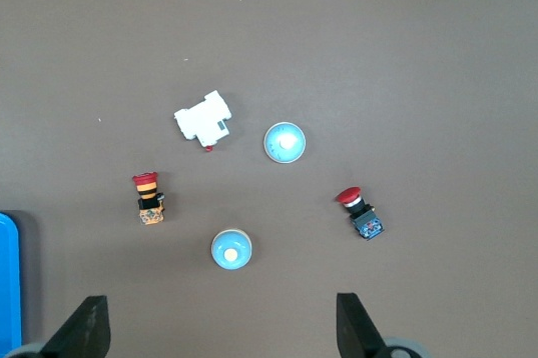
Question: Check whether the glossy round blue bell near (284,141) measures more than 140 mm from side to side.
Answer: No.

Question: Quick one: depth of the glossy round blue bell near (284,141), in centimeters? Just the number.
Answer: 57.6

